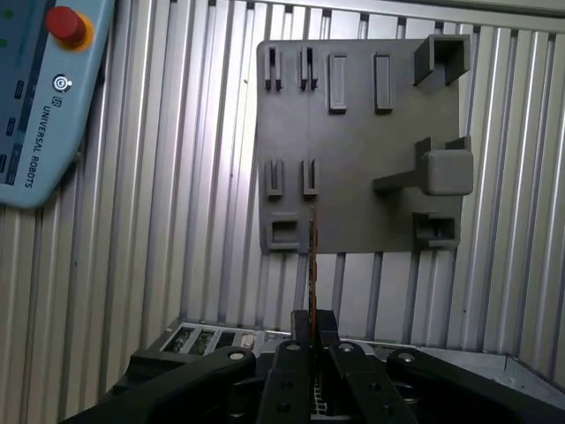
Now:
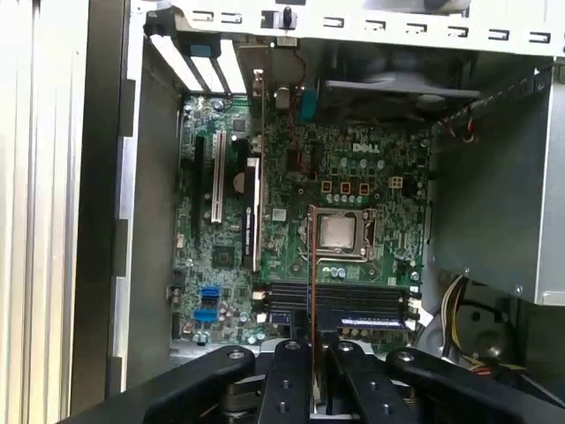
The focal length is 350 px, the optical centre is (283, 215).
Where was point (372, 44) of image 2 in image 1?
out of view
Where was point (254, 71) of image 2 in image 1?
hidden
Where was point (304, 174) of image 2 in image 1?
hidden
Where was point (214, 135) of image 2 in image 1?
hidden
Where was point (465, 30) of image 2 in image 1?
out of view
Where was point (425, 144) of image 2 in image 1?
hidden
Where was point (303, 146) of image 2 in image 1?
hidden
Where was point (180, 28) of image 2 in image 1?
out of view
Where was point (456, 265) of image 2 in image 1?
out of view
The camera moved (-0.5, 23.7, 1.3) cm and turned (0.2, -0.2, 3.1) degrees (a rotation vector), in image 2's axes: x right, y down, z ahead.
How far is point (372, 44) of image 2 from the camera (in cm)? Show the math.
Match in image 1: out of view, so can't triangulate
Estimated depth ≈ 18.8 cm
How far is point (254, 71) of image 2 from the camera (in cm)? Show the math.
Match in image 1: hidden, so can't triangulate
Estimated depth ≈ 27.3 cm
